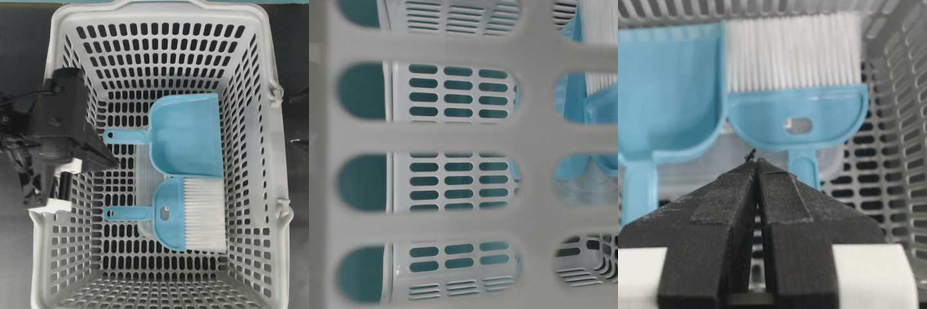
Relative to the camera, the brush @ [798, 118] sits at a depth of 36.7 centimetres.
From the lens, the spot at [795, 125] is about 36.5 centimetres away.
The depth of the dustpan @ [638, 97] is 37.2 centimetres.
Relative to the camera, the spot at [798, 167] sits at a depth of 34.7 centimetres.
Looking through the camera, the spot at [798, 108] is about 36.5 centimetres away.
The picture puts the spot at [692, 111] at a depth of 36.7 centimetres.
